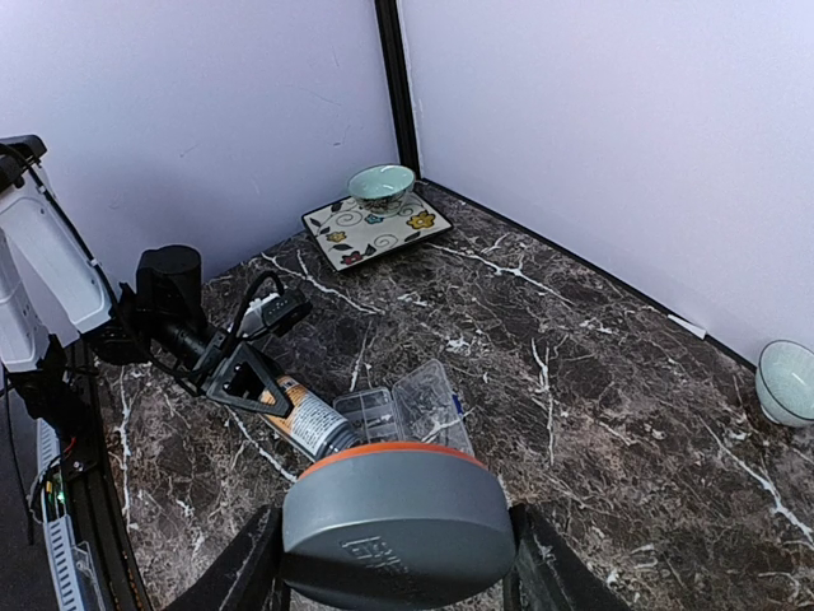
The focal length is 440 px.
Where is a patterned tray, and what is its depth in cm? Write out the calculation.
Position in the image: (351, 236)
Edges: (318, 244), (428, 202)
Apparent span = √((428 - 318)² + (244 - 202)²) = 118 px
Real span ≈ 20.7 cm
Depth = focal length × real span / apparent span = 440 × 20.7 / 118 = 77.2 cm
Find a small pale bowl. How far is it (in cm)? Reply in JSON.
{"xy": [379, 187], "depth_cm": 76.6}
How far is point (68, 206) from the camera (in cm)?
55.2
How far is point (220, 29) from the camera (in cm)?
56.2
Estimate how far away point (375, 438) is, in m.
0.453
